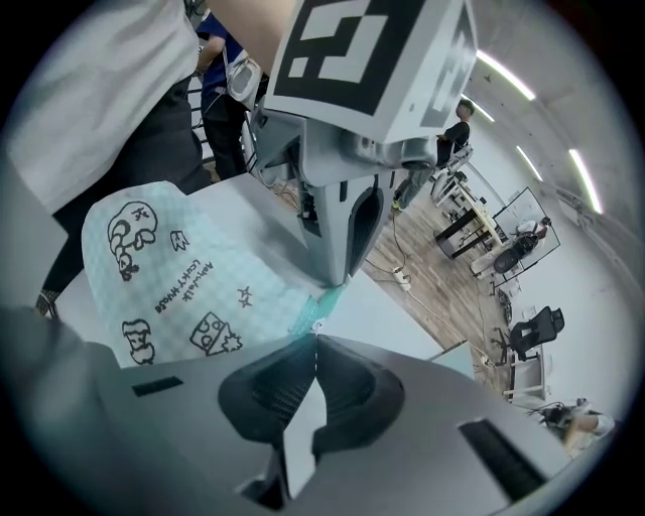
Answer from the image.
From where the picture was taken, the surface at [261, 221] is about 0.167 metres away.
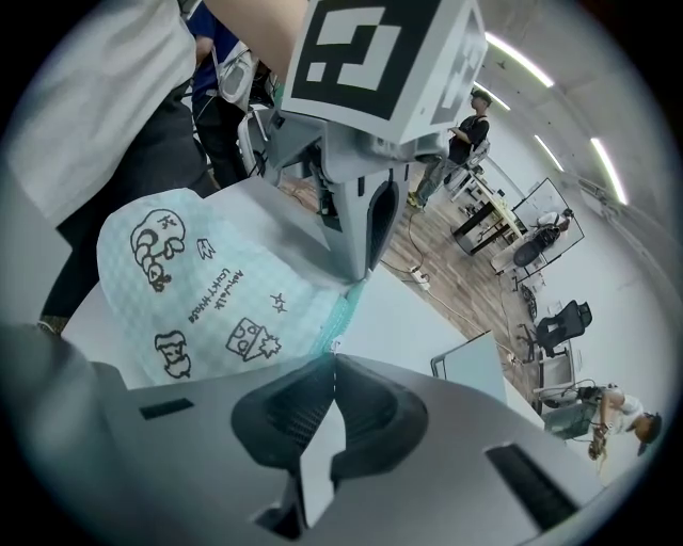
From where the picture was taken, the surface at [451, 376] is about 0.131 metres away.
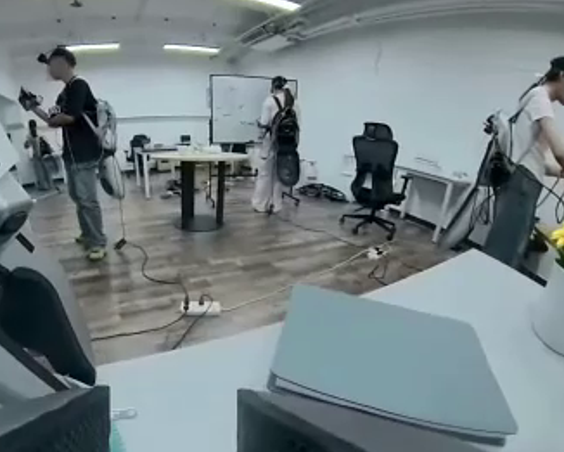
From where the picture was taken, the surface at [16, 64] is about 2.629 metres away.
